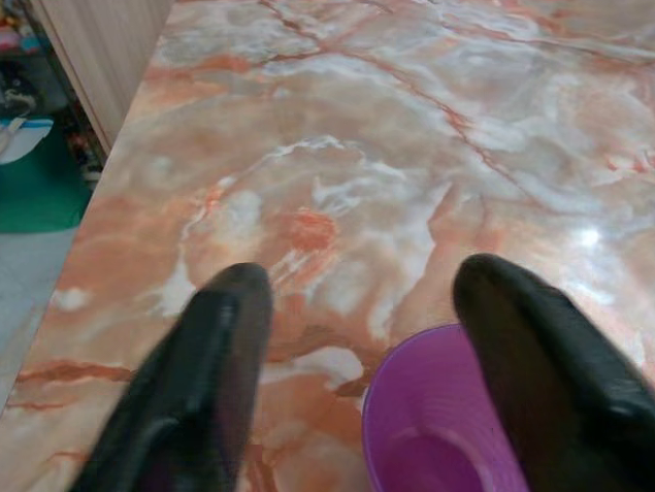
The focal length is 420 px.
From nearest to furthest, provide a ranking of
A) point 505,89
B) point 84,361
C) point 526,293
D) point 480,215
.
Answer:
point 526,293, point 84,361, point 480,215, point 505,89

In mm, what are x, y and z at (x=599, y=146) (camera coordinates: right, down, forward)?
(233, -85, 355)

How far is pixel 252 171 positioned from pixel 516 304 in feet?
0.939

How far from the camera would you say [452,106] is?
401 millimetres

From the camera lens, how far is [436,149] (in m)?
0.355

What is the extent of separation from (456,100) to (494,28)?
0.662ft

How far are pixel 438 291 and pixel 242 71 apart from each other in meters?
0.336

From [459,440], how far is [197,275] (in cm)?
17.7

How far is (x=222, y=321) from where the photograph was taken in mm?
71

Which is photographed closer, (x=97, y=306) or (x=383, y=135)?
(x=97, y=306)

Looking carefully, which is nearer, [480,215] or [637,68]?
[480,215]

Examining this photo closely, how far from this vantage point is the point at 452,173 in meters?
0.333

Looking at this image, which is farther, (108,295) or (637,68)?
(637,68)

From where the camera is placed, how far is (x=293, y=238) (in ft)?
0.944

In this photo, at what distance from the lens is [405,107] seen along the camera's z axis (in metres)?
0.401

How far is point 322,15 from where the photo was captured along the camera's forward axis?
56.5 cm

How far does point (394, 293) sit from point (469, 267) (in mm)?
157

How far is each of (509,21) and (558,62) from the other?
0.406 feet

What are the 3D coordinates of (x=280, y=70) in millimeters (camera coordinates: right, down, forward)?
(-52, -191, 457)

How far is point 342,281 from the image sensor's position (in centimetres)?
26.3

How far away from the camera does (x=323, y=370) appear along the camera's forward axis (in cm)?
22.2

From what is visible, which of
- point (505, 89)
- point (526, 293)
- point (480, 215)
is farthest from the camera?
point (505, 89)

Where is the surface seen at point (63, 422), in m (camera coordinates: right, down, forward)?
(-0.130, 0.087, 0.206)
